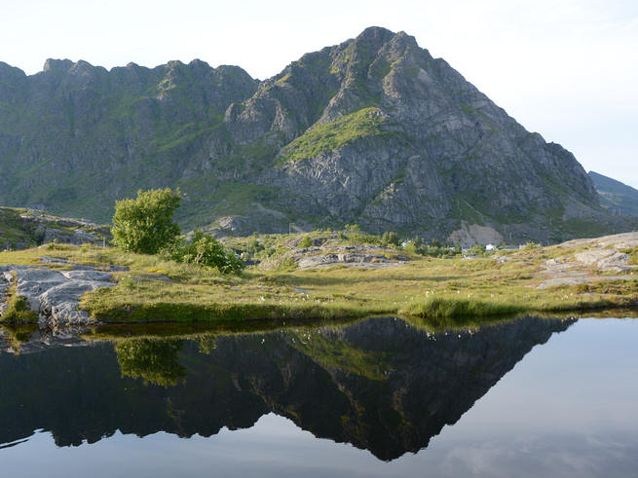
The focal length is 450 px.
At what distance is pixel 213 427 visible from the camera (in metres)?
13.8

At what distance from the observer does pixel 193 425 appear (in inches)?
546

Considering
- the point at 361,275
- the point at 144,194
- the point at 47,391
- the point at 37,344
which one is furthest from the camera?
the point at 361,275

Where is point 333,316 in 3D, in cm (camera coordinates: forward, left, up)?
(3429, -113, -593)

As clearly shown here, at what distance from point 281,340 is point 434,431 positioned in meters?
13.7

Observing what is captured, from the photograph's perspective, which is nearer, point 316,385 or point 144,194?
point 316,385

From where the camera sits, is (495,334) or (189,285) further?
(189,285)

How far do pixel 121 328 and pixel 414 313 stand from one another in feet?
69.1

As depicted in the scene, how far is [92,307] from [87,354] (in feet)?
33.8

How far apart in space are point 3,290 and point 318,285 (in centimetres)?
3123

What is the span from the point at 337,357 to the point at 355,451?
367 inches

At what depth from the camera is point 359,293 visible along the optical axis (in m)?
47.3

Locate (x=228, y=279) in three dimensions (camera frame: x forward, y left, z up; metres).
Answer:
(45.65, 9.06, -4.12)

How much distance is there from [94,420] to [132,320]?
18132 millimetres

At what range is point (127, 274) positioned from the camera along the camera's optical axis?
131ft

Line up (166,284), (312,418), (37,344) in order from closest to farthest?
(312,418)
(37,344)
(166,284)

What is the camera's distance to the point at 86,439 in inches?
514

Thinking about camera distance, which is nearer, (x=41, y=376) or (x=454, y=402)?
(x=454, y=402)

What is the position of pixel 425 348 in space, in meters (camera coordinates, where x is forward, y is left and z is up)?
(23.29, -5.53, -5.68)

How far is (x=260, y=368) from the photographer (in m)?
19.5

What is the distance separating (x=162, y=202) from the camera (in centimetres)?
5854

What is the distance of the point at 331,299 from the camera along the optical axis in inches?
1565

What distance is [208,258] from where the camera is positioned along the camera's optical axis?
51256 mm
